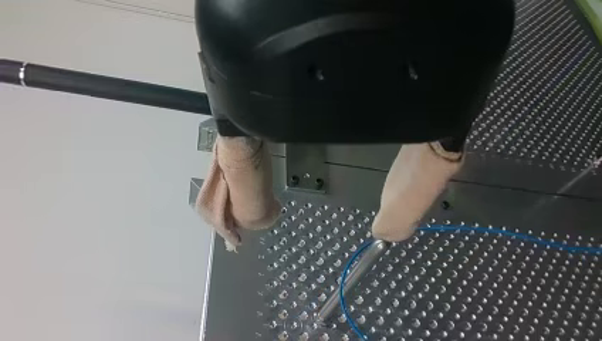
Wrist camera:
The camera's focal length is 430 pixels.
Operator: How far is the thin metal post at (348, 283) from where the picture was taken (millimetres)?
Robot: 354
Operator: whats closer to the camera pixel (68, 30) or pixel (364, 317)
Robot: pixel (364, 317)
Operator: How much farther off is the holder block at (305, 166) than pixel (234, 323) (millimetres)?
Robot: 128
Operator: For pixel (553, 216) and pixel (287, 188), whose distance to the camera is larger?
Robot: pixel (553, 216)
Operator: How far is pixel (516, 243) from me, looking through this camera (millimetres)?
Robot: 550
Operator: What is the depth value of pixel (521, 97) (millimetres)?
Robot: 754
Operator: Give me the direct distance from the thin metal post at (348, 283) to the holder block at (305, 166). I need it in millimetres.
Robot: 207
